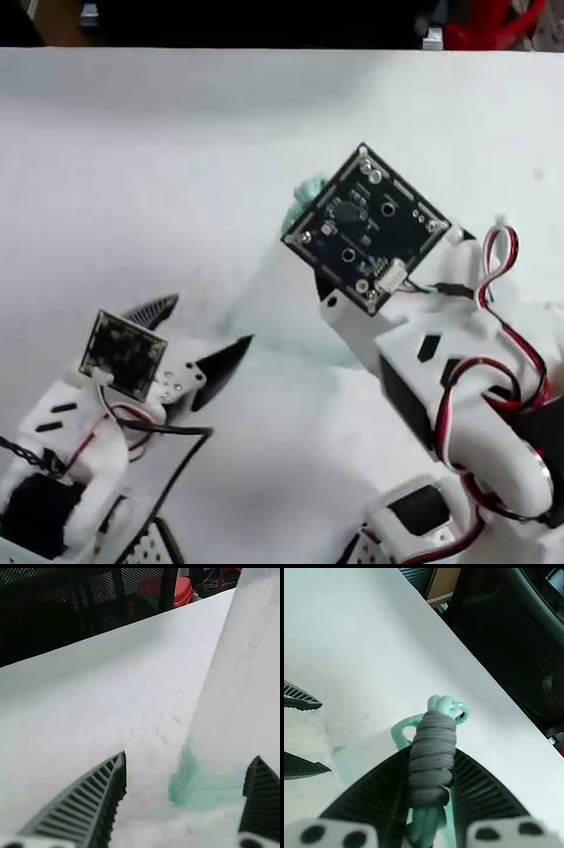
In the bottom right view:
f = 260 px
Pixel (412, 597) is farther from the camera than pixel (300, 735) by 158 millimeters.
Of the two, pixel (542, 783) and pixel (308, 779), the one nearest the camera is pixel (308, 779).
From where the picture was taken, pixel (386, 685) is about 434 millimeters away.
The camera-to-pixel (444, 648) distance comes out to 503 millimeters.
